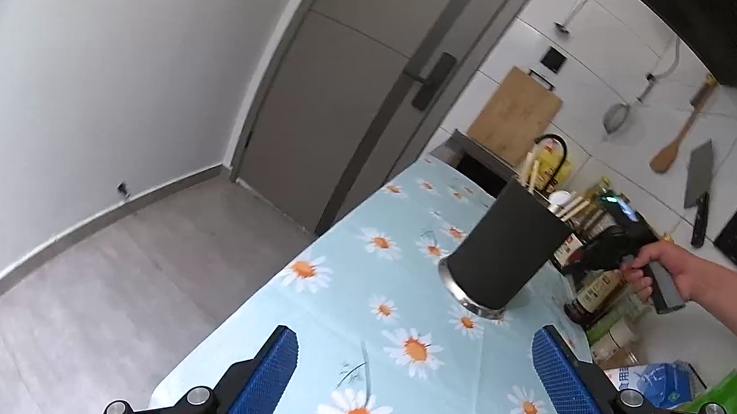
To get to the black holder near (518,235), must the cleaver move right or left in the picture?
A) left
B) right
A
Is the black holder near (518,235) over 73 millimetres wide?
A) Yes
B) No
A
